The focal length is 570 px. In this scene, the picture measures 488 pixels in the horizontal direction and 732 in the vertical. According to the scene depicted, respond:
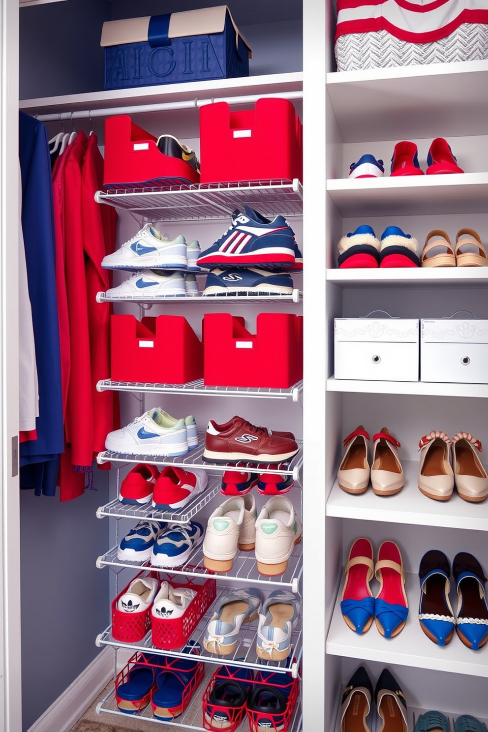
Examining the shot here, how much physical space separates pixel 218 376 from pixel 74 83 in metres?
1.30

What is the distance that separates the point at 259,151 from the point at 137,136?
0.45 meters

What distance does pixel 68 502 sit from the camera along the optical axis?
7.08 feet

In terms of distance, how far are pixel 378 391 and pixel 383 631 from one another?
684 mm

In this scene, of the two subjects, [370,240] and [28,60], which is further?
[28,60]

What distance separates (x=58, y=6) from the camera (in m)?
2.07

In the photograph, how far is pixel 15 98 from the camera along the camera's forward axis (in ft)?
4.66

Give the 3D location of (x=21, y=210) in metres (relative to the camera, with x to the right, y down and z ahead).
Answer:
(-0.64, -0.45, 1.65)

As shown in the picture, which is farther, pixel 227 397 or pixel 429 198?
pixel 227 397

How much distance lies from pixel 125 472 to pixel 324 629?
1131mm

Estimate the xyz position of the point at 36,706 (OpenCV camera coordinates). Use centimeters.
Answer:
(-70, 116, 194)

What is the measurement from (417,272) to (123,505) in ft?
4.41

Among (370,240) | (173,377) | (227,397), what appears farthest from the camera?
(227,397)

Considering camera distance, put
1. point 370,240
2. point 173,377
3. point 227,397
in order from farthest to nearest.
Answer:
1. point 227,397
2. point 173,377
3. point 370,240

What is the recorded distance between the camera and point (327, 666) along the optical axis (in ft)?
5.54

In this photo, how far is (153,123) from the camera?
2.12 metres

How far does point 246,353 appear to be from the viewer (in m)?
1.79

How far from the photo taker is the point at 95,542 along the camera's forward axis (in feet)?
7.76

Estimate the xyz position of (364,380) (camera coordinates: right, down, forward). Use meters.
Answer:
(0.34, 0.04, 1.62)

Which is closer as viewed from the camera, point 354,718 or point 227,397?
point 354,718

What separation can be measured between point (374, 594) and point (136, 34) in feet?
6.41

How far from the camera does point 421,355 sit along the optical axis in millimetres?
1566

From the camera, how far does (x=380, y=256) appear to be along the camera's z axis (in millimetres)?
1612
